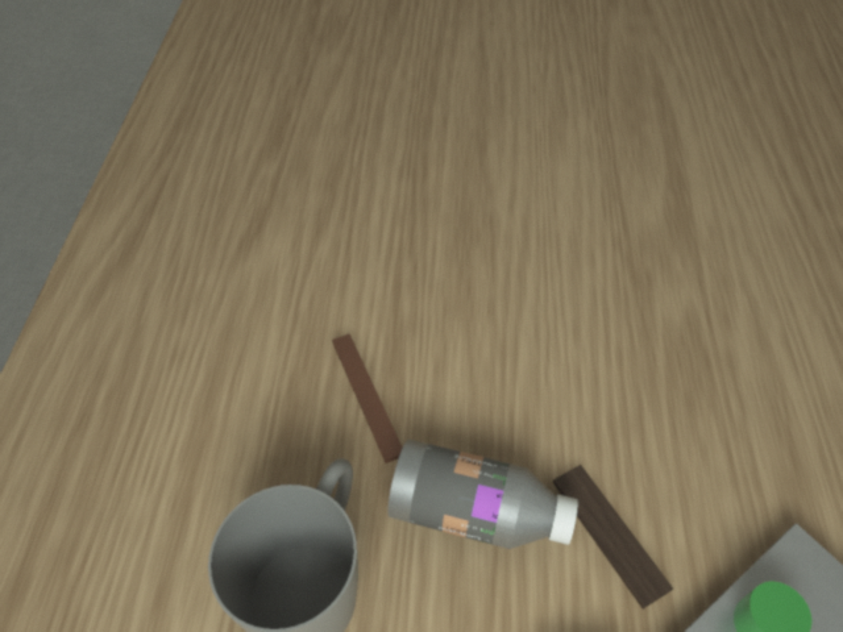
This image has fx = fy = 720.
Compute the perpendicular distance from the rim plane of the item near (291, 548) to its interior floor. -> ~8.3 cm.
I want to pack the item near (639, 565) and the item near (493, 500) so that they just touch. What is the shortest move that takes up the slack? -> ~1.3 cm.
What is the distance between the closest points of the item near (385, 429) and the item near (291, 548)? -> ~4.4 cm.
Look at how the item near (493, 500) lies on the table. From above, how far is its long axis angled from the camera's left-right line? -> ~15 degrees.
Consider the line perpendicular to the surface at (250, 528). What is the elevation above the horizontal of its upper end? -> ~4 degrees.
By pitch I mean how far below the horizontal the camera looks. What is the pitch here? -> ~53 degrees.
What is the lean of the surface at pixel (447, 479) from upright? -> ~80 degrees.
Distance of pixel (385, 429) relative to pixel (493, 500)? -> ~11.6 cm.
